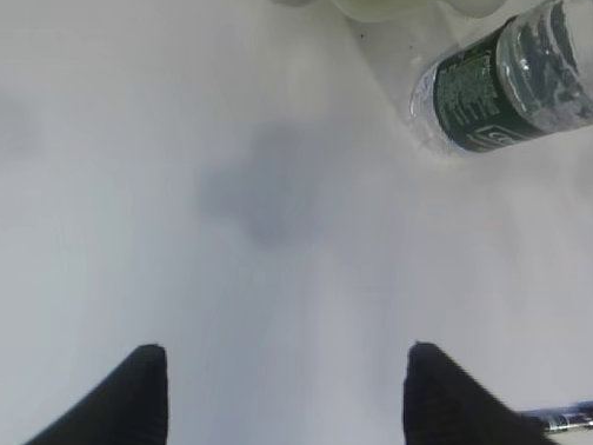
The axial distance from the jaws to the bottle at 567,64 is 153 mm.
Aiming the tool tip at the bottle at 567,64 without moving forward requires 118 mm right and 52 mm up.
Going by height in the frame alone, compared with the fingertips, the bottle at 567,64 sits higher.
